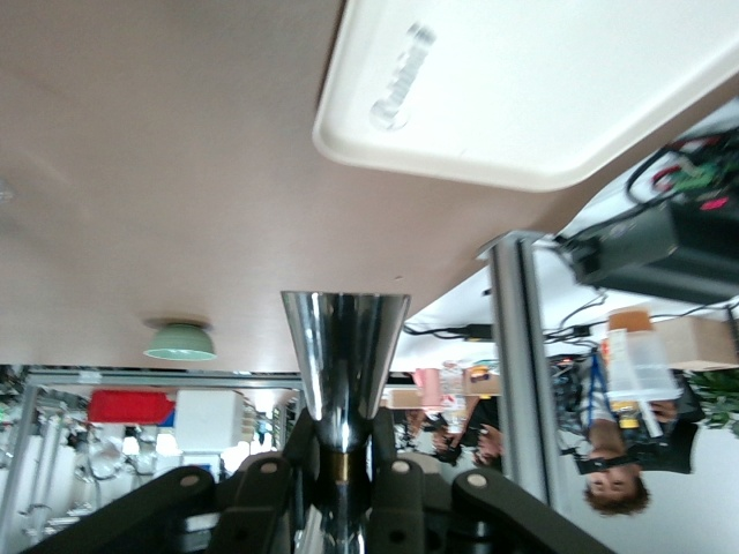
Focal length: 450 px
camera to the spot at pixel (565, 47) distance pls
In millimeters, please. 249 millimeters.
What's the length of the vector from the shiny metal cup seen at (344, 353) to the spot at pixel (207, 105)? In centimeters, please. The distance is about 24.1 centimeters.
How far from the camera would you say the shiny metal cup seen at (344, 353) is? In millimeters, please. 121 millimeters or so.
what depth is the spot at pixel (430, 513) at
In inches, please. Approximately 4.2 inches.
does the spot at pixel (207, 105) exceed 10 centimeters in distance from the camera Yes
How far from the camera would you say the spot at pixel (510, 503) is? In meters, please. The camera is 0.101 meters from the spot at pixel (510, 503).
